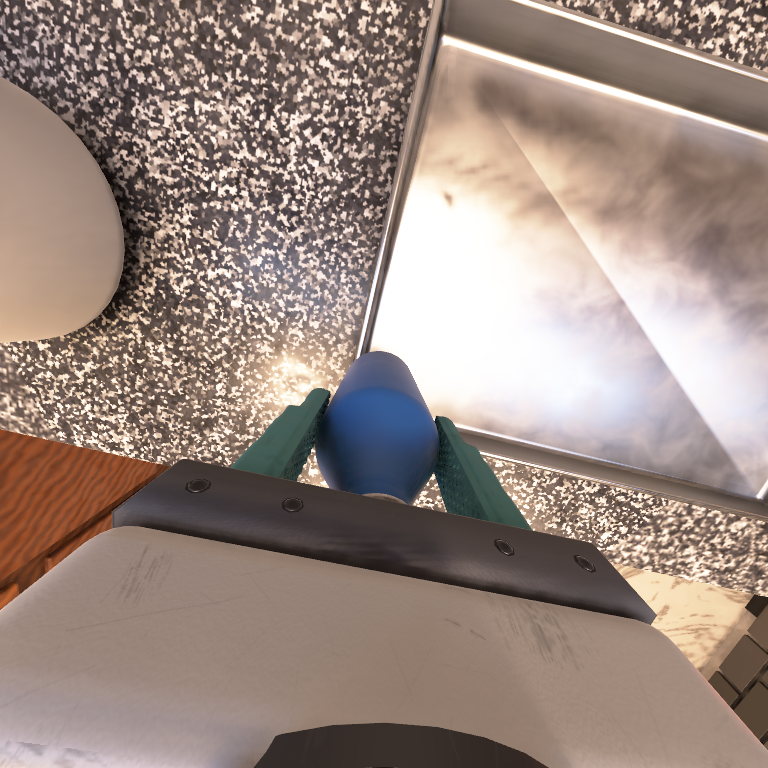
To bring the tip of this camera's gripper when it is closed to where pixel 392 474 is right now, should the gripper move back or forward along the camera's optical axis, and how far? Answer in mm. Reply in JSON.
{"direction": "back", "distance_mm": 74}

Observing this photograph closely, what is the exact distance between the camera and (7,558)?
0.721 m

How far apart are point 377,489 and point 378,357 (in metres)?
0.153

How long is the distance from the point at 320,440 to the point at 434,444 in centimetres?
5.8

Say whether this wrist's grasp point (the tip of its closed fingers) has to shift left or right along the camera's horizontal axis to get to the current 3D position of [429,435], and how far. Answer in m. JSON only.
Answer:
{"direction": "right", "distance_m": 0.026}

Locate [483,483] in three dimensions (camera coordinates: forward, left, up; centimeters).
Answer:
(11.4, -4.0, -4.0)

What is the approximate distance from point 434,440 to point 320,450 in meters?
0.058

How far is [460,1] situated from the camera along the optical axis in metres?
0.225

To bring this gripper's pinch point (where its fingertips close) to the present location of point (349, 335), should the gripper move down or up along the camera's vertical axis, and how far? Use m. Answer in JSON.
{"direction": "up", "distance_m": 0.082}

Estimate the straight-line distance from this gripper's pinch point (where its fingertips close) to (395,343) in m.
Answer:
0.157

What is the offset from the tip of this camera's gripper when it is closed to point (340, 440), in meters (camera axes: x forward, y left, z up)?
(-0.056, 0.017, -0.002)

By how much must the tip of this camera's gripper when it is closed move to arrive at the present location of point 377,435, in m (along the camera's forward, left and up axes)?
(-0.061, 0.000, 0.001)

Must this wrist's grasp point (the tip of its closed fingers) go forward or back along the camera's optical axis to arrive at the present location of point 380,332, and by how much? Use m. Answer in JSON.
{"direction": "forward", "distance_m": 0.137}

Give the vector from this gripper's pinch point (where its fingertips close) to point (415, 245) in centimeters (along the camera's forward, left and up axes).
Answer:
(11.4, -3.6, 16.9)

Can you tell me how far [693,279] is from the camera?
0.995 feet

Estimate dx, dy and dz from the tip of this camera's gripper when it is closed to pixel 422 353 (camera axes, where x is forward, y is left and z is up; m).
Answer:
(0.142, -0.047, 0.059)

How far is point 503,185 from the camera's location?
0.929 feet

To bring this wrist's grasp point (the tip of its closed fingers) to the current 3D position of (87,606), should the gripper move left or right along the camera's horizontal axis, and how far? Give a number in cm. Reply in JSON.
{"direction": "left", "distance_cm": 3.6}

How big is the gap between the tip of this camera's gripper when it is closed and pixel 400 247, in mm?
204

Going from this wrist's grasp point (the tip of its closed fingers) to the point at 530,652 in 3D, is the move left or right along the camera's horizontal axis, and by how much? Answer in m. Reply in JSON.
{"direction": "right", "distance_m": 0.026}
